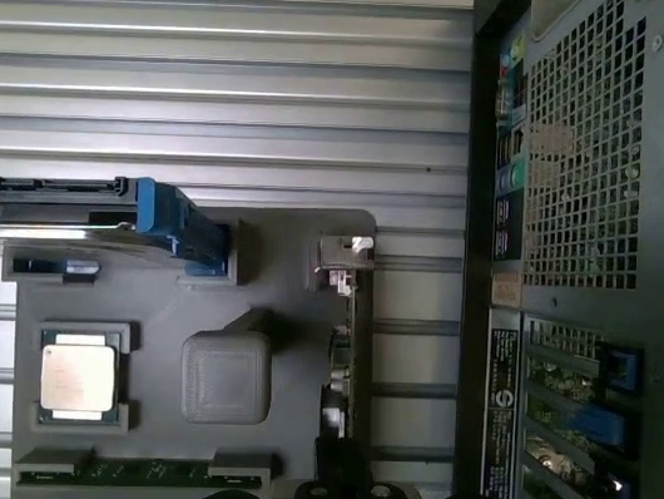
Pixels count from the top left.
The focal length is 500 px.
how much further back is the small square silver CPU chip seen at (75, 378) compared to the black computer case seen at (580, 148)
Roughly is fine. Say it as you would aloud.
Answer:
five centimetres
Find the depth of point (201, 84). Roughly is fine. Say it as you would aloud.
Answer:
thirty-one centimetres
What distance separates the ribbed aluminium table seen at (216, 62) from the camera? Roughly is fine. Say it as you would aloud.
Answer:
thirty-one centimetres
